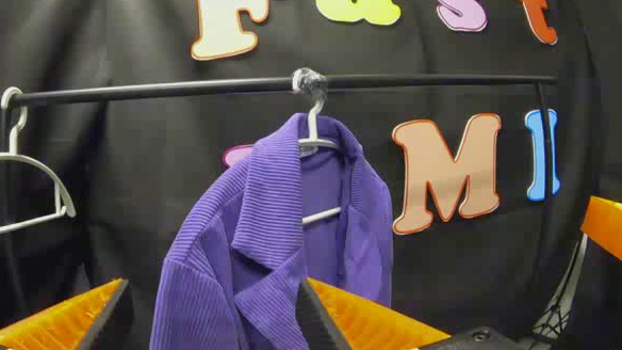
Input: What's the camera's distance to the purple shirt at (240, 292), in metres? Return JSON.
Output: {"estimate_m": 0.246}
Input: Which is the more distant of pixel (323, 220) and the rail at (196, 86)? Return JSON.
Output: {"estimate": "pixel (323, 220)"}
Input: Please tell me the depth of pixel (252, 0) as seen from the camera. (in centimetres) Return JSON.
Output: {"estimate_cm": 71.4}
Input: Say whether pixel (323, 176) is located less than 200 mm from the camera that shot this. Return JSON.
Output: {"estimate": false}
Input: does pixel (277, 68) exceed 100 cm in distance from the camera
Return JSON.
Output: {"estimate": false}
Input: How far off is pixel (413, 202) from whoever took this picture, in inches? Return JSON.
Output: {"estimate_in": 29.4}
